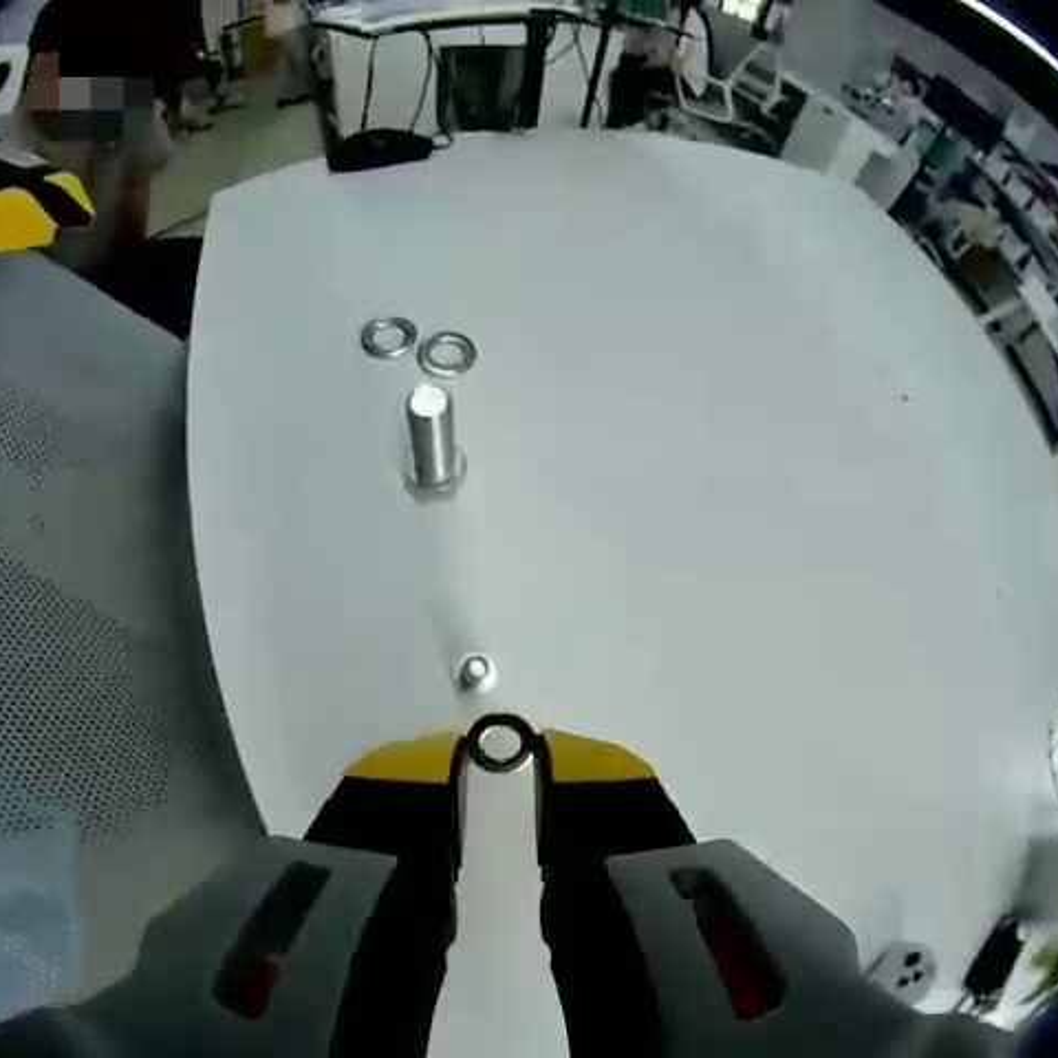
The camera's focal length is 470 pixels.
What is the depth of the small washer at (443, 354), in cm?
29.0
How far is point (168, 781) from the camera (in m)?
0.173
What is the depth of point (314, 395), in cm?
26.0
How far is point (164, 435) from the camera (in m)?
0.254
